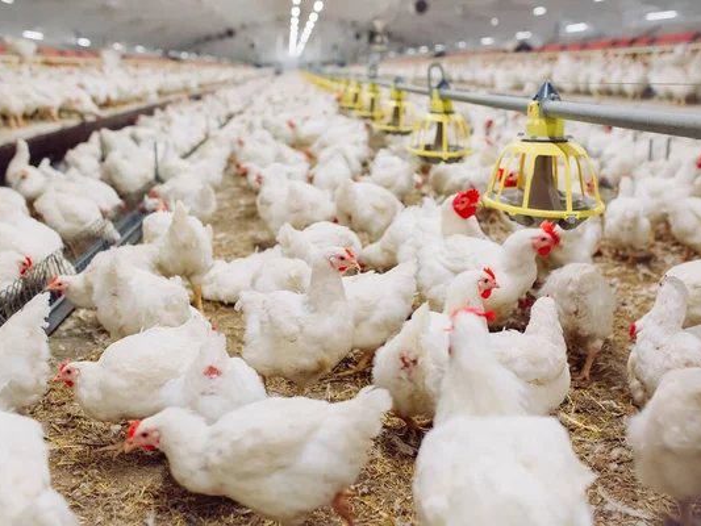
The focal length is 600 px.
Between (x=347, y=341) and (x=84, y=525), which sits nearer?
(x=84, y=525)

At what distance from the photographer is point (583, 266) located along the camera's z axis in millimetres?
3299

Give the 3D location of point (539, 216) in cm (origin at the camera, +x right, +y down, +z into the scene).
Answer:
(75, -18, 236)

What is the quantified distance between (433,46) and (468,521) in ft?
98.1

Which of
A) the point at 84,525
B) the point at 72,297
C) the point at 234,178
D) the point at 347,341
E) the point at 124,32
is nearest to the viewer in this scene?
the point at 84,525

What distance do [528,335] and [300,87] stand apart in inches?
868

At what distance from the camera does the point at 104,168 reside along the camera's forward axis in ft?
22.0

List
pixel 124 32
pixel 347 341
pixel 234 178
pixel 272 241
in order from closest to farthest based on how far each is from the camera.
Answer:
pixel 347 341 → pixel 272 241 → pixel 234 178 → pixel 124 32

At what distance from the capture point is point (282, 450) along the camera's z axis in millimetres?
1827

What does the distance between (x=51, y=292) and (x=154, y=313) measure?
1168 millimetres

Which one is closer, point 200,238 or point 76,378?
point 76,378

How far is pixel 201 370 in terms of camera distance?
7.36 feet

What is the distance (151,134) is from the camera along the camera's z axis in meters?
8.73

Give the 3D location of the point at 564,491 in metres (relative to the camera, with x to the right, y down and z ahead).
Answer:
(0.52, 0.55, 1.45)

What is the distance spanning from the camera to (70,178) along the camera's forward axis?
5706 mm

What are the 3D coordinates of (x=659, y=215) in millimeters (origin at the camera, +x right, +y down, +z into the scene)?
(2672, -415, 5185)

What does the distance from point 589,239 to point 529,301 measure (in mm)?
680

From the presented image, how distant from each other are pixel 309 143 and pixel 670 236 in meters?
6.07

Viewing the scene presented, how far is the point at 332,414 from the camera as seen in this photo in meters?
1.87

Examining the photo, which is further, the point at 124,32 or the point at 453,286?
the point at 124,32

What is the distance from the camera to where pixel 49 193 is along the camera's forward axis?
4.90 metres

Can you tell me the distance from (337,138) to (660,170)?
4.09m

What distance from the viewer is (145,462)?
98.8 inches
